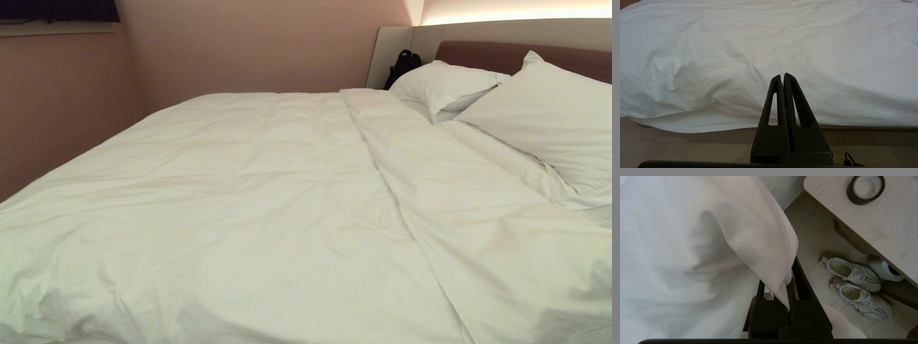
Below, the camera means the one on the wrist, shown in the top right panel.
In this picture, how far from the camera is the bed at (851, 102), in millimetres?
approx. 361 mm

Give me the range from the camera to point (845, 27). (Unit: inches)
approx. 17.3 in

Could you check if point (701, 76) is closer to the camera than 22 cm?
no

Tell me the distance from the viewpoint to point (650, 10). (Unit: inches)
approx. 19.3 in

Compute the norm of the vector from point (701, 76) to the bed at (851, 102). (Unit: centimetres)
approx. 36.6 cm

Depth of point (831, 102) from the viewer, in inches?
approx. 14.2 in

